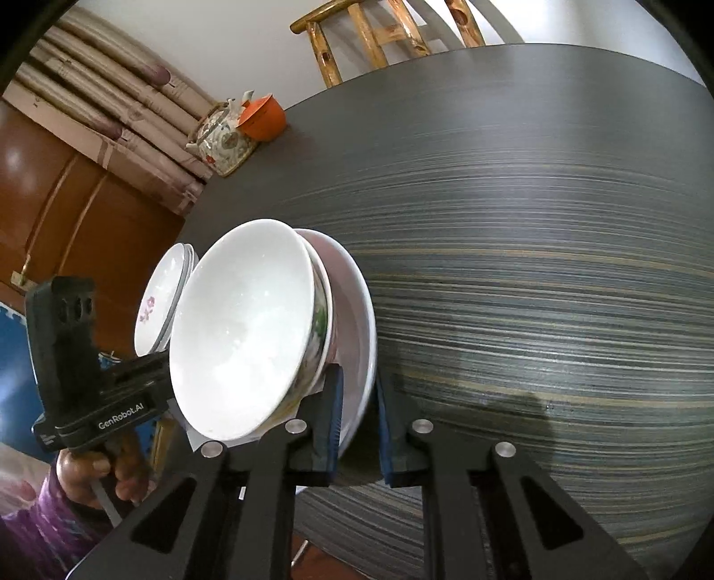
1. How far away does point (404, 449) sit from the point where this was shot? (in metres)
It's 0.070 metres away.
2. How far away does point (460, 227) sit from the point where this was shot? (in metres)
It's 0.161 metres away.
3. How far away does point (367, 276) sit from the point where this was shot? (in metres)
It's 0.185 metres away.
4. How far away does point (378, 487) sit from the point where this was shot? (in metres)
It's 0.125 metres away.
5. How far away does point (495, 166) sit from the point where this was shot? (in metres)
It's 0.163 metres away.
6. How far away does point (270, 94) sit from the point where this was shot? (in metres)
It's 0.353 metres away.
